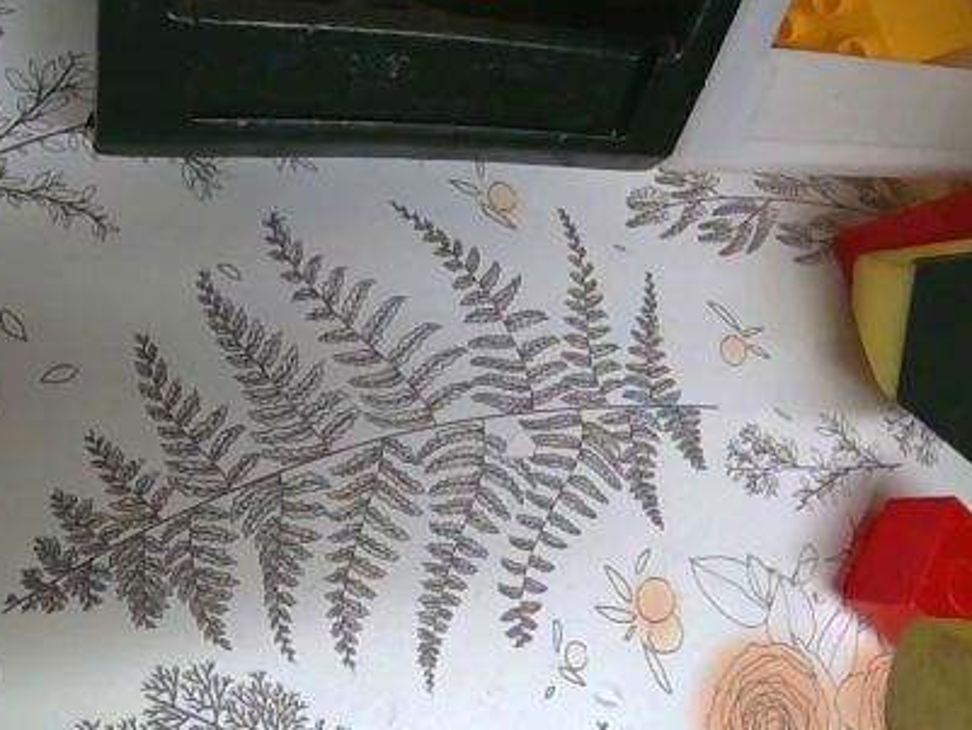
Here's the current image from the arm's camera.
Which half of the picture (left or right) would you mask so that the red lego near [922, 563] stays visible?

left

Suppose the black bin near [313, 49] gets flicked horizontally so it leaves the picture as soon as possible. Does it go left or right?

left

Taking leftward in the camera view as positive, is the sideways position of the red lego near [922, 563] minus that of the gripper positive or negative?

negative

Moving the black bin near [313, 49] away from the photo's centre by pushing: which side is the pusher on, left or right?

right

